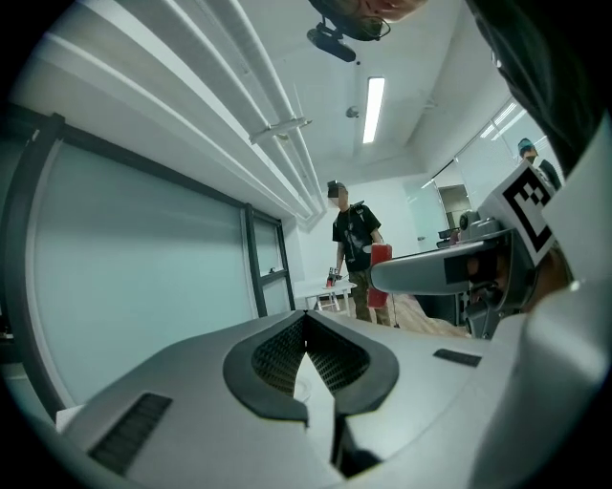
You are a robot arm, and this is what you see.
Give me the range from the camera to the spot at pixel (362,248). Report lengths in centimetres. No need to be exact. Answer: 128 centimetres
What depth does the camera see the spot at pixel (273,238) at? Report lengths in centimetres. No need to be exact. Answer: 216 centimetres
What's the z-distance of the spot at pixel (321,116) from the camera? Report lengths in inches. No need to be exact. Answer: 73 inches
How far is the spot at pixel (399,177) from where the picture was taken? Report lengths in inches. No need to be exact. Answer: 111 inches
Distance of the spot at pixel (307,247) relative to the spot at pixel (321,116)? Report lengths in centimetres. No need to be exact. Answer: 239 centimetres
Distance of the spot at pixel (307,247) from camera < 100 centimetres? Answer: No
